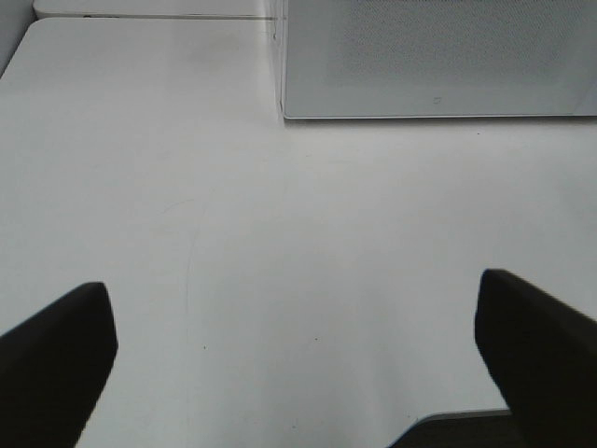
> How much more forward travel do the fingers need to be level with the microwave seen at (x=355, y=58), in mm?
394 millimeters.
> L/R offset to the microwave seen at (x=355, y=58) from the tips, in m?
Right by 0.066 meters.
